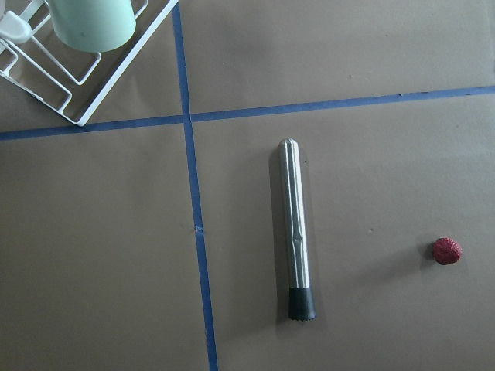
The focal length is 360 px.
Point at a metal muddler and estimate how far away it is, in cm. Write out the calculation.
Location: (302, 303)
Endpoints: (292, 138), (302, 320)
Size in the image = √((302 - 292)² + (320 - 138)²) = 182 px
Physical size ≈ 20.7 cm
Distance from the camera = focal length × physical size / size in the image = 360 × 20.7 / 182 = 40.9 cm
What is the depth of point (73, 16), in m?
0.308
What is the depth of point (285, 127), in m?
0.438
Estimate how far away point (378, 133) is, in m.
0.445
